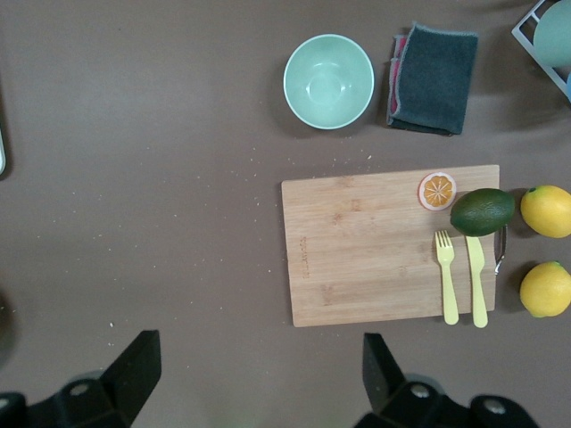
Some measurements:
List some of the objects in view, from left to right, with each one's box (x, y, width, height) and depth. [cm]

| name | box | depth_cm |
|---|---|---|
| wooden cutting board | [282, 165, 217, 161] | 53.7 |
| mint green bowl | [284, 34, 91, 95] | 48.9 |
| dark teal cloth | [387, 23, 91, 112] | 48.6 |
| orange slice | [418, 172, 39, 39] | 51.6 |
| yellow fork | [434, 230, 25, 95] | 52.6 |
| green avocado | [451, 188, 65, 48] | 46.8 |
| yellow knife | [466, 236, 22, 92] | 53.4 |
| white dish rack | [511, 0, 60, 97] | 48.8 |
| yellow lemon | [520, 261, 51, 56] | 51.1 |
| yellow lemon | [520, 185, 51, 53] | 49.2 |

